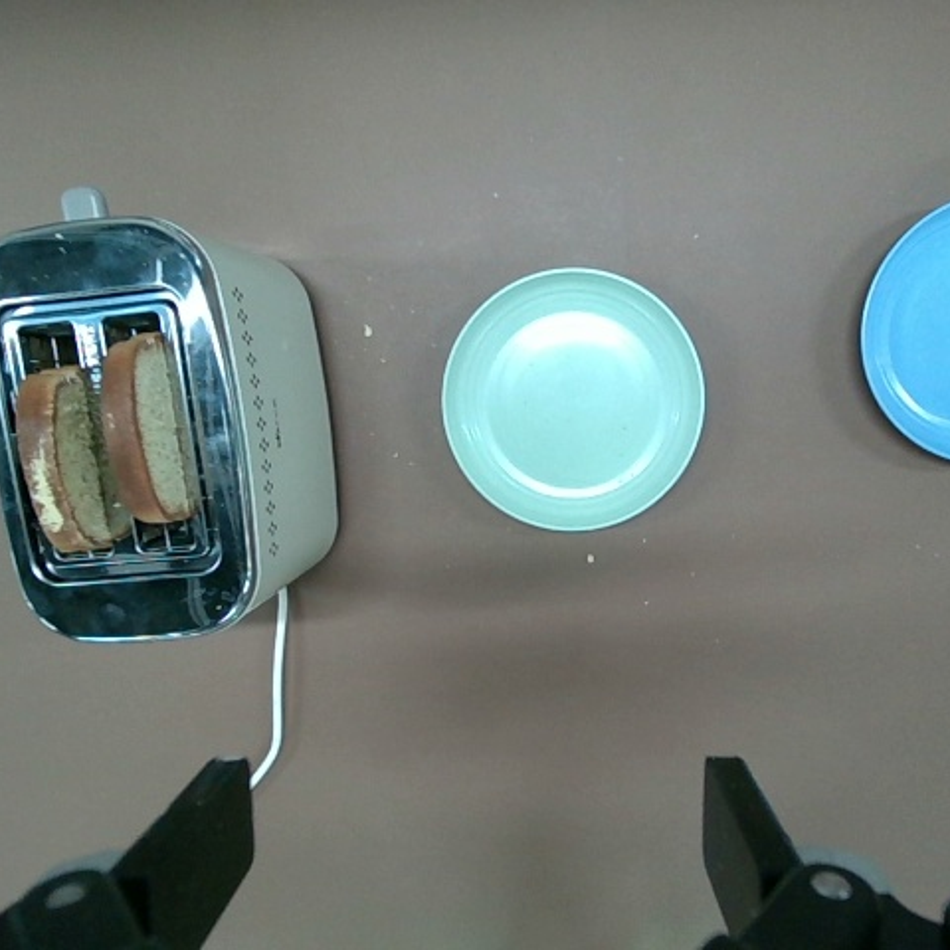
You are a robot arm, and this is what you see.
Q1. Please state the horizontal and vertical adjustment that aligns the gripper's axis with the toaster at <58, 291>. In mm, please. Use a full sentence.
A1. Aligning the claw with the toaster in the tool frame takes 259 mm to the left and 147 mm up.

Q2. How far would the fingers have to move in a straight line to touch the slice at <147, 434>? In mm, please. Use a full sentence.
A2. The gap from the gripper tips to the slice at <147, 434> is around 325 mm.

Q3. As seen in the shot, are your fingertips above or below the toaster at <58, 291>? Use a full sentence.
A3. In the shot, the fingertips are below the toaster at <58, 291>.

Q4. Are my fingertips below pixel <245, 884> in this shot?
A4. No.

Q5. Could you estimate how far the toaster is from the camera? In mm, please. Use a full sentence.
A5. The depth of the toaster is 435 mm.

